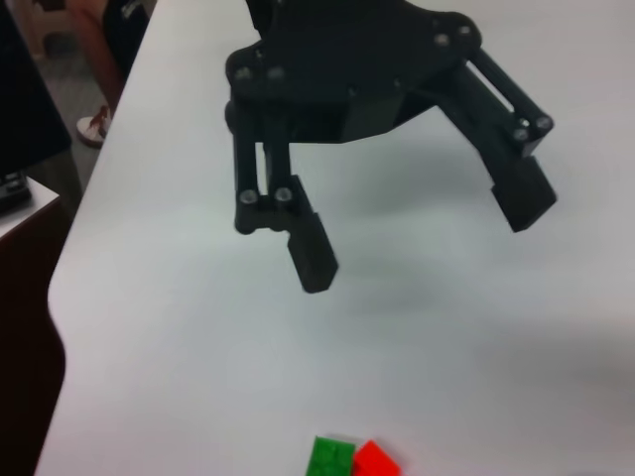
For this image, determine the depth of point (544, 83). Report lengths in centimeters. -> about 40 cm
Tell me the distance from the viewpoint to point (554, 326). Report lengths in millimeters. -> about 271 mm
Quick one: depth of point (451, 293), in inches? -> about 11 in
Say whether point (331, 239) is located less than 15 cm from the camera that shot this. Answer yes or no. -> no
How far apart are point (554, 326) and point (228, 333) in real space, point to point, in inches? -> about 6 in
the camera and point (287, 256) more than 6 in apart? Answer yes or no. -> yes
